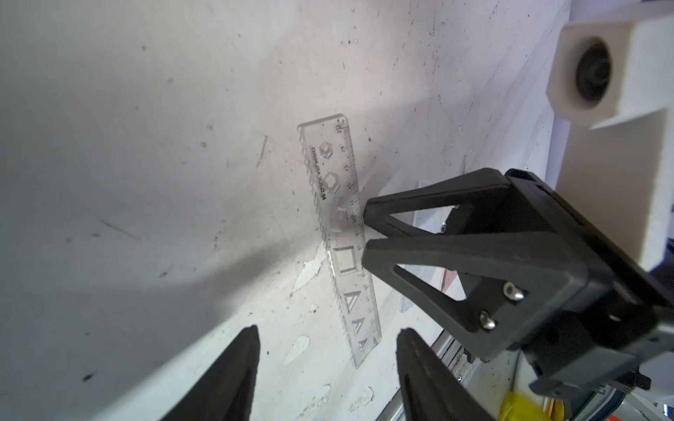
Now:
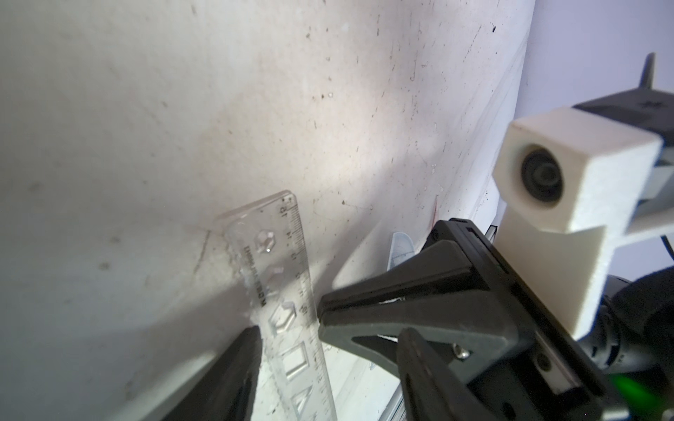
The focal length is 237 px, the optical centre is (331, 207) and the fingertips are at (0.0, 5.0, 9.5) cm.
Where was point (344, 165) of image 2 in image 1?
[369, 105]
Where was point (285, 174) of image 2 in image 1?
[321, 103]
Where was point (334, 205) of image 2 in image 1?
[362, 140]
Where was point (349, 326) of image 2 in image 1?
[391, 251]
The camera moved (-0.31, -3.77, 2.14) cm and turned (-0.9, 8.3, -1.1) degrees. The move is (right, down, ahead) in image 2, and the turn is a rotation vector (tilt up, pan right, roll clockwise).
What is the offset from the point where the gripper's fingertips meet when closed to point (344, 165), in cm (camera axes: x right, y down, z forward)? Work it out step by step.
Same point in image 1: (369, 105)
Lens distortion: small
Without the rotation = (369, 105) rotated by (0.9, -8.3, 1.1) degrees = (336, 102)
Shift in y = 102 − 165 = -63 px
Pixels from centre = 102 − 207 = -105 px
Depth = (focal length × move down − pixels from centre × move ahead) ÷ shift = (237 × (-3.77) − (-105) × 2.14) ÷ (-63) = (-893.49 − (-224.7)) ÷ (-63) = -668.79 ÷ (-63) = 10.6 cm
Right of the camera = (x − centre x) × depth ÷ focal length = (344 − 331) × 10.6 ÷ 237 = 0.6 cm
Down from the camera = (y − centre y) × depth ÷ focal length = (165 − 207) × 10.6 ÷ 237 = -1.9 cm
From the fingertips = (right, down, depth) − fingertips = (0.6, -1.9, 10.6) − (0.0, 5.0, 9.5) = (0.6, -6.9, 1.1) cm
Would the fingertips close on that exact spot? no
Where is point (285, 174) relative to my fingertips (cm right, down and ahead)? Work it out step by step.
Same point in image 1: (321, 103)
Lens distortion: small
Without the rotation = (321, 103) rotated by (0.9, -8.3, 1.1) degrees = (288, 96)
Shift in y = 96 − 174 = -78 px
Pixels from centre = 96 − 207 = -111 px
Depth = (focal length × move down − pixels from centre × move ahead) ÷ shift = (237 × (-3.77) − (-111) × 2.14) ÷ (-78) = (-893.49 − (-237.54)) ÷ (-78) = -655.95 ÷ (-78) = 8.4 cm
Right of the camera = (x − centre x) × depth ÷ focal length = (285 − 331) × 8.4 ÷ 237 = -1.6 cm
Down from the camera = (y − centre y) × depth ÷ focal length = (174 − 207) × 8.4 ÷ 237 = -1.2 cm
From the fingertips = (right, down, depth) − fingertips = (-1.6, -1.2, 8.4) − (0.0, 5.0, 9.5) = (-1.6, -6.2, -1.1) cm
Would the fingertips close on that exact spot? no
